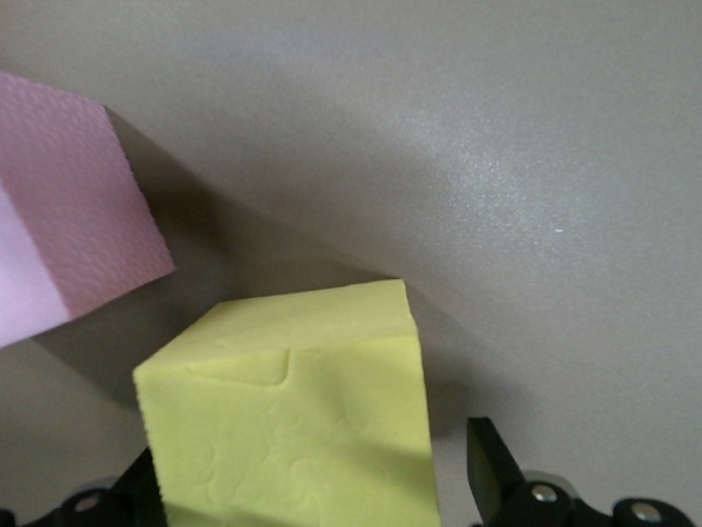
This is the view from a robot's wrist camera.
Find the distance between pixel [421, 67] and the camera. 5.6 in
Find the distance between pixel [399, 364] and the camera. 3.8 in
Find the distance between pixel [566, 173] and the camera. 5.7 in
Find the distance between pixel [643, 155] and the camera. 5.6 in
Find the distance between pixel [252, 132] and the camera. 5.8 in
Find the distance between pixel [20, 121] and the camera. 4.3 in
